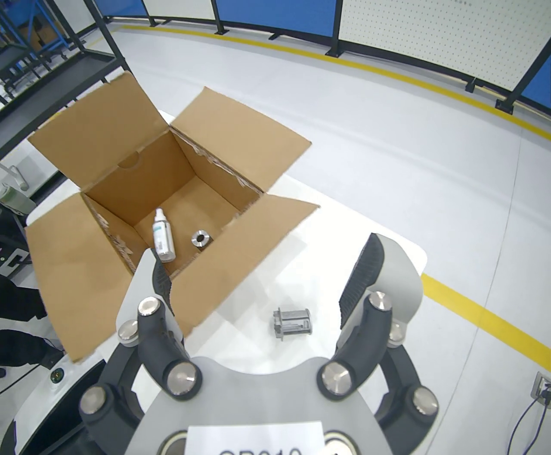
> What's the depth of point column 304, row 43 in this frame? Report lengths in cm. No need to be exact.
approximately 207 cm
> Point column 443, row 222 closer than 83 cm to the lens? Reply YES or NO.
NO
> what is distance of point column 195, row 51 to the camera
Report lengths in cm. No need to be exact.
approximately 225 cm
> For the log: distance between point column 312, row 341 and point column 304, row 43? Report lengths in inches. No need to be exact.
approximately 109 in
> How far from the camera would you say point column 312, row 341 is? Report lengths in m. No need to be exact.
approximately 0.39 m
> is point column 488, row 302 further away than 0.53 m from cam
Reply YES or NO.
YES
